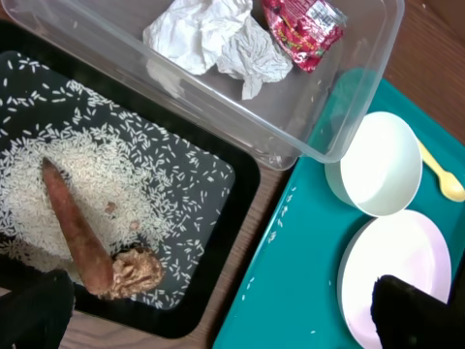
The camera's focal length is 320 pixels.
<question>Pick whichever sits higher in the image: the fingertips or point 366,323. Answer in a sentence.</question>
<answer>The fingertips are higher in the image.</answer>
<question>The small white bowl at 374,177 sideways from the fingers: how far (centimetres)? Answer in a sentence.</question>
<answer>The arm's lateral step to align the jaws with the small white bowl at 374,177 is 19.3 centimetres to the right.</answer>
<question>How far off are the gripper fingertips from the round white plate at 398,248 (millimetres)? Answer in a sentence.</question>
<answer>The distance separating the round white plate at 398,248 from the fingertips is 406 millimetres.</answer>
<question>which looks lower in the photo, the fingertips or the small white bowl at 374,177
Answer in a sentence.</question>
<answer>In the photo, the fingertips appear lower than the small white bowl at 374,177.</answer>
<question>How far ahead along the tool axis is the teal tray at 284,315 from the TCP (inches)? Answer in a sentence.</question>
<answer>Only counting the approach direction, the teal tray at 284,315 is forward of the fingertip plane by 7.4 inches.</answer>
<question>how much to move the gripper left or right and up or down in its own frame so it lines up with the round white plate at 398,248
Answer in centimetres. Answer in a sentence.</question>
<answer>The sideways and vertical offset from the gripper's axis to the round white plate at 398,248 is 23.4 centimetres to the right and 20.0 centimetres down.</answer>
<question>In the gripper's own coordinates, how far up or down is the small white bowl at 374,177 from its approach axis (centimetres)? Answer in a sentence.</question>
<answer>The TCP, moving up or down in the gripper's frame to center on the small white bowl at 374,177, needs to go 10.7 centimetres down.</answer>
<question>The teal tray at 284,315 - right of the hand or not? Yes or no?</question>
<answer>Yes</answer>
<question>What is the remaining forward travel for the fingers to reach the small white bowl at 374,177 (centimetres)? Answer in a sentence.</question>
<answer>The approach-axis offset between the TCP and the small white bowl at 374,177 is 29.0 centimetres.</answer>
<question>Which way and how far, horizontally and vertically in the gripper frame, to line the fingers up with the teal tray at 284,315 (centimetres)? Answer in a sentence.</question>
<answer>To center the teal tray at 284,315 on the tool axis, the gripper moves 7.1 centimetres to the right and 23.6 centimetres down.</answer>
